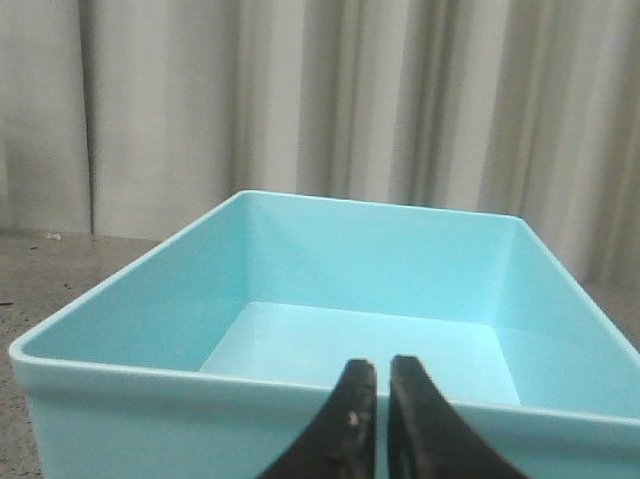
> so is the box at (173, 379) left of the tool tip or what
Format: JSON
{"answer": true}
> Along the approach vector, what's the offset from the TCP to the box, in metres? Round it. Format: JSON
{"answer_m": 0.08}
